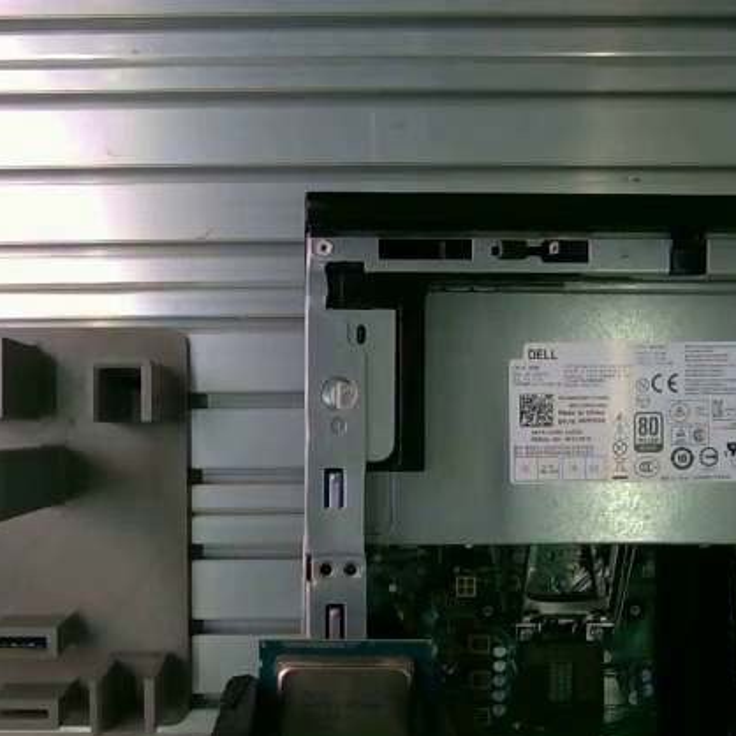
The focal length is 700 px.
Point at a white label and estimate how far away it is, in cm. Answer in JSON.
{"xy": [599, 412], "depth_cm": 20.9}
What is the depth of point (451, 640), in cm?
35.0
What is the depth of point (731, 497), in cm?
20.9
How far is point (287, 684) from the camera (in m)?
0.144
